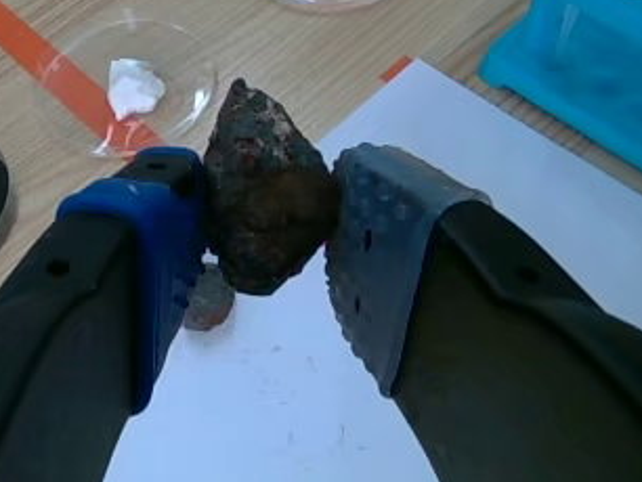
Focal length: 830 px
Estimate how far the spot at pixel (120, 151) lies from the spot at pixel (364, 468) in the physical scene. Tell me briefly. Estimated: 18.0 cm.
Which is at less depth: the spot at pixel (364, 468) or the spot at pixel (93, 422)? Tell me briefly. the spot at pixel (93, 422)
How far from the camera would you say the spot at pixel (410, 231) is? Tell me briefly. I'd say 11.8 cm.
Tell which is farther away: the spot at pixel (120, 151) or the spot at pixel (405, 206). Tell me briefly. Probably the spot at pixel (120, 151).
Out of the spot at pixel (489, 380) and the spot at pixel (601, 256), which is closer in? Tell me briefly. I'd say the spot at pixel (489, 380).
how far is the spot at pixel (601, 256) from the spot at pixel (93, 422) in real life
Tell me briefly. 28.1 cm
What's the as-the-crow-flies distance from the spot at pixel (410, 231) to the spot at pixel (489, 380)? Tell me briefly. I get 2.4 cm.
